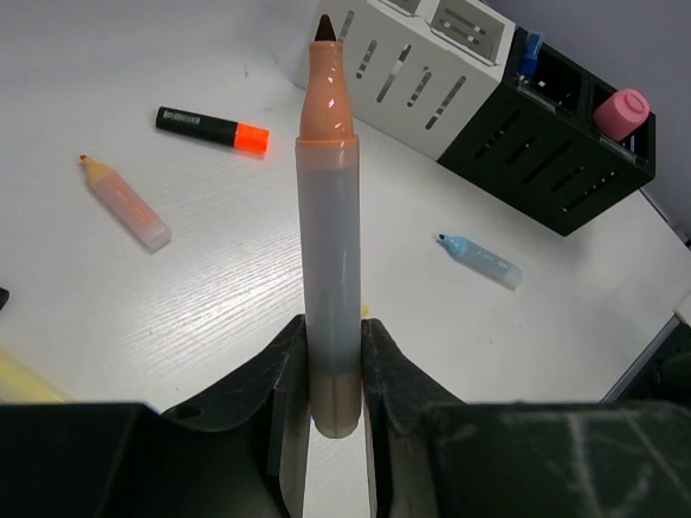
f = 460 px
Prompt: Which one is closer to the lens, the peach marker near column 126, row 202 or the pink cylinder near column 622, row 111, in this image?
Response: The peach marker, I think.

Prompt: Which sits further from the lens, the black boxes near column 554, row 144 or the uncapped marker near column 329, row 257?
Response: The black boxes is further.

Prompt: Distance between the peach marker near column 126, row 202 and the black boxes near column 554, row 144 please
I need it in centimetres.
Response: Around 41.1 cm, point to point.

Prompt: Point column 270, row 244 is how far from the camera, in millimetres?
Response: It's about 426 mm away.

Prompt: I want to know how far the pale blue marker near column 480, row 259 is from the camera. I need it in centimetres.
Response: The camera is 49.0 cm from the pale blue marker near column 480, row 259.

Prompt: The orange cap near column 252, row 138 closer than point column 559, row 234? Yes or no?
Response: Yes.

